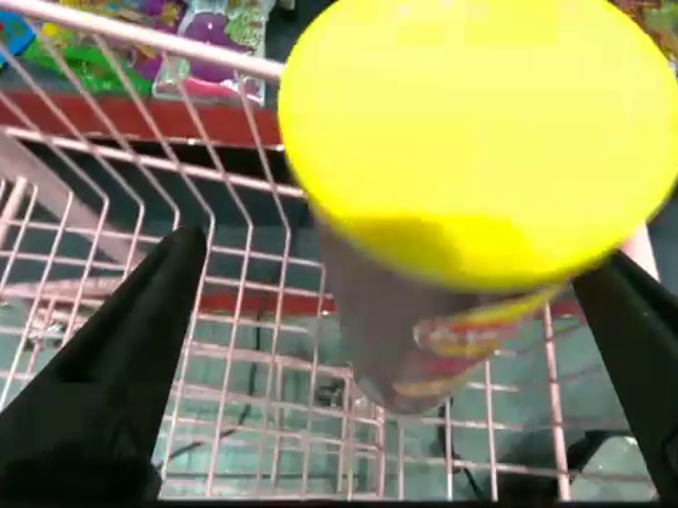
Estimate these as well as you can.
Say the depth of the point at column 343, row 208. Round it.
8 cm
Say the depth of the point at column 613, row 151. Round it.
8 cm
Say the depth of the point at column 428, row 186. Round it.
8 cm
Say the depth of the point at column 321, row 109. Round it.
9 cm
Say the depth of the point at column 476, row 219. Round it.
8 cm
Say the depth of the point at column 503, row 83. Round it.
8 cm
